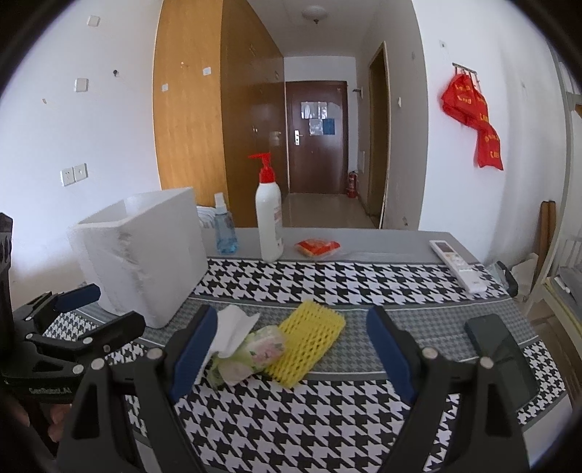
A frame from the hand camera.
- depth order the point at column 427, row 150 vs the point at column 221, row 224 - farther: The point at column 427, row 150
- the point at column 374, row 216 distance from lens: 2.78 meters
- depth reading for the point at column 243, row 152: 1.67 meters
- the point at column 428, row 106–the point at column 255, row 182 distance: 1.62 meters
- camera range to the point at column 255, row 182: 2.05 meters
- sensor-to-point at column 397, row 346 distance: 0.08 meters
